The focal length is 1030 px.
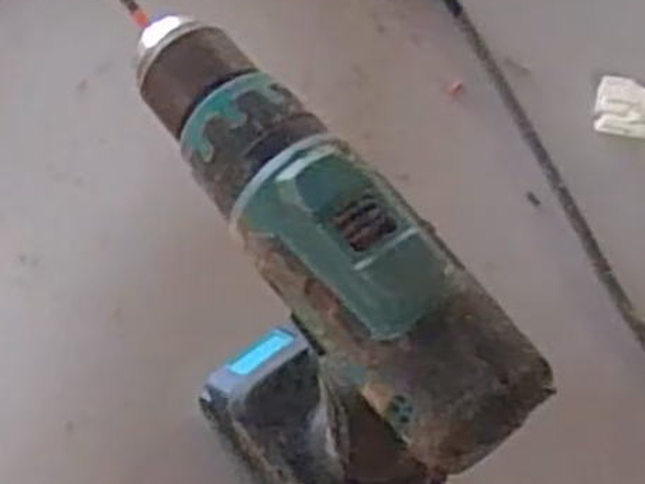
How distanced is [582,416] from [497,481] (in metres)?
0.060

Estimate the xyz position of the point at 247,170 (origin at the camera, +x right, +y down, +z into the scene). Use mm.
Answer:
(-25, -24, 344)

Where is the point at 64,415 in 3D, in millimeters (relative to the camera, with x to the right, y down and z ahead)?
(-132, 89, 522)

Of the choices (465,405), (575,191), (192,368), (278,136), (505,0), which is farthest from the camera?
(505,0)

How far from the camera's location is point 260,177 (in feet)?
1.113

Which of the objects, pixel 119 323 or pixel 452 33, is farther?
pixel 452 33

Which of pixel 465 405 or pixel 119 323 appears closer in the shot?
pixel 465 405

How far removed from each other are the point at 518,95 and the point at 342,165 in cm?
32.6

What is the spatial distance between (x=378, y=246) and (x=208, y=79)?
0.313 feet

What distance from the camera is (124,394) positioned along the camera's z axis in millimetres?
529

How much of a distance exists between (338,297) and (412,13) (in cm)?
36.7

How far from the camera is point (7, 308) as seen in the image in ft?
1.785

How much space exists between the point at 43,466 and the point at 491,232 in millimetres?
275

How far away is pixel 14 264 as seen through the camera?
0.555m

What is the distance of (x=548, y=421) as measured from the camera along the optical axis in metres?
0.527

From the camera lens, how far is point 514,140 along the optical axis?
2.006ft

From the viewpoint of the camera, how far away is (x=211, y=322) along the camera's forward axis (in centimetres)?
54.2

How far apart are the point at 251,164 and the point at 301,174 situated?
0.075 ft

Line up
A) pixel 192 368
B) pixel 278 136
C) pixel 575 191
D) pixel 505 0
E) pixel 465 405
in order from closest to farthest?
pixel 465 405, pixel 278 136, pixel 192 368, pixel 575 191, pixel 505 0

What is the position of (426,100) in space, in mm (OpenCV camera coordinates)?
(63, -85, 622)

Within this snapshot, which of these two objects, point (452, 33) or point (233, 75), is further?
point (452, 33)

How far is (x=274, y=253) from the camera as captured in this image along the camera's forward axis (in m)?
0.334

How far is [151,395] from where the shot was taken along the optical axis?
0.529 m
